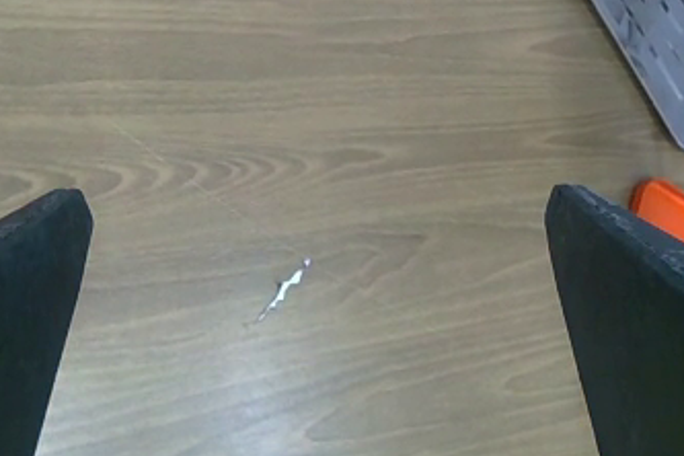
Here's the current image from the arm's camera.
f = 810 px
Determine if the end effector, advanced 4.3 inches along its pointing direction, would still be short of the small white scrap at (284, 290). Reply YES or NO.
YES.
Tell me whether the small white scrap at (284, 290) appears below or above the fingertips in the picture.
Below.
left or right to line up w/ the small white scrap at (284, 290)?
left
